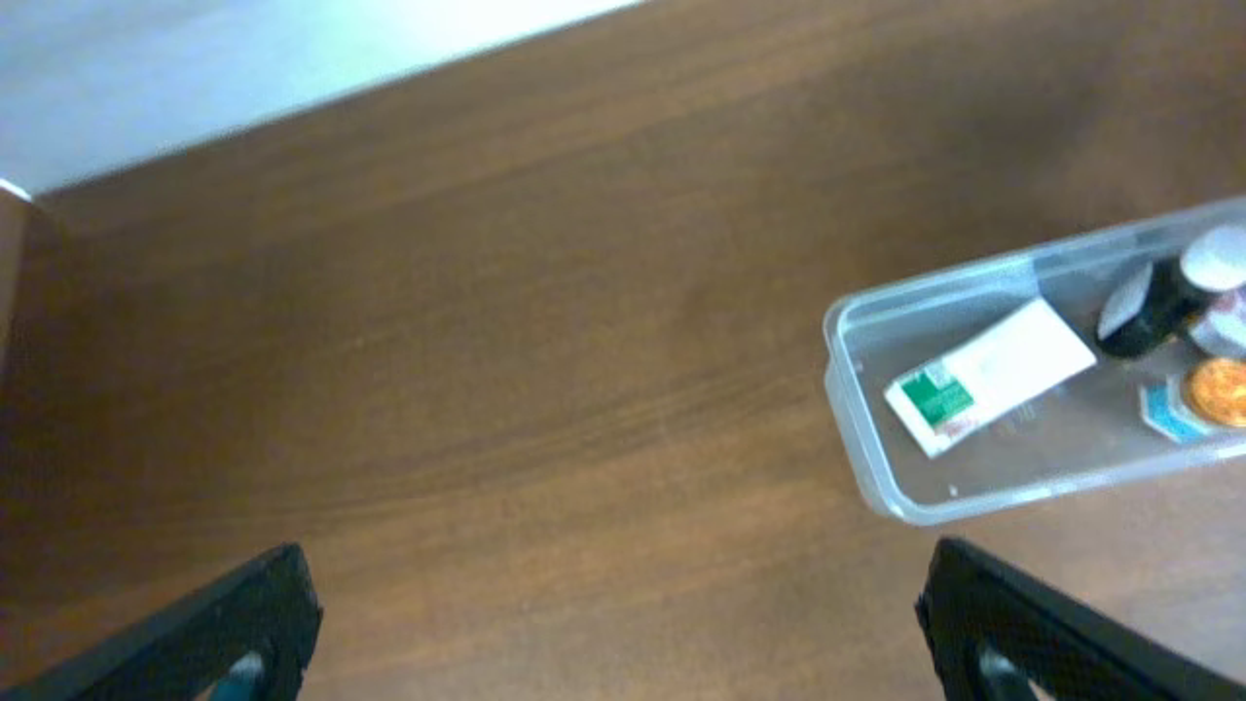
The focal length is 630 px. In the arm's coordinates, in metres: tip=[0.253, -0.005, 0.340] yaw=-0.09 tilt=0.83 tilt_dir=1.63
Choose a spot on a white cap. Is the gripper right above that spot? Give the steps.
White cap: pixel (1213, 259)
Where the gripper would land: (703, 590)
Offset right in the picture ~ 0.284 m
Offset up in the picture ~ 0.169 m
Picture right, in the arm's axes = (cos(yaw), sin(yaw)) = (cos(-0.09), sin(-0.09)) = (0.996, -0.090)
Picture up, in the arm's axes = (-sin(yaw), cos(yaw)) = (0.090, 0.996)
Move = offset right * picture right + offset up * picture up = 0.284 * (0.996, -0.090) + 0.169 * (0.090, 0.996) = (0.298, 0.143) m
New position = tip + move = (0.253, -0.005) + (0.298, 0.143) = (0.551, 0.138) m
Distance to move = sqrt(0.298**2 + 0.143**2) = 0.331 m
Lined up (within 0.02 m)? 0.331 >= 0.02, so no
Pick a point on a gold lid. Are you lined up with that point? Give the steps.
Gold lid: pixel (1217, 378)
Where the gripper would land: (703, 590)
Offset right in the picture ~ 0.308 m
Offset up in the picture ~ 0.119 m
Picture right, in the arm's axes = (cos(yaw), sin(yaw)) = (cos(-0.09), sin(-0.09)) = (0.996, -0.090)
Picture up, in the arm's axes = (-sin(yaw), cos(yaw)) = (0.090, 0.996)
Move = offset right * picture right + offset up * picture up = 0.308 * (0.996, -0.090) + 0.119 * (0.090, 0.996) = (0.317, 0.091) m
New position = tip + move = (0.253, -0.005) + (0.317, 0.091) = (0.570, 0.086) m
Distance to move = sqrt(0.317**2 + 0.091**2) = 0.330 m
Lined up (within 0.02 m)? 0.330 >= 0.02, so no
